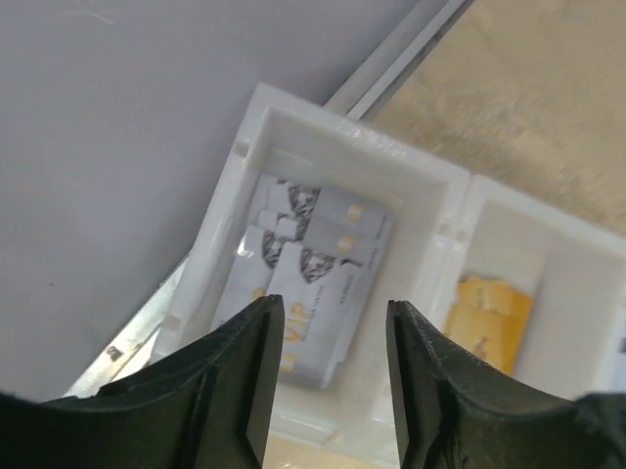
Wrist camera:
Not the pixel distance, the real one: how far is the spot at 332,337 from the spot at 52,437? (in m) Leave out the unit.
0.242
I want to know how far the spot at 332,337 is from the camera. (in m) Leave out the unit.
0.279
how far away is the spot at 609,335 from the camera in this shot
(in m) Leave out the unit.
0.227
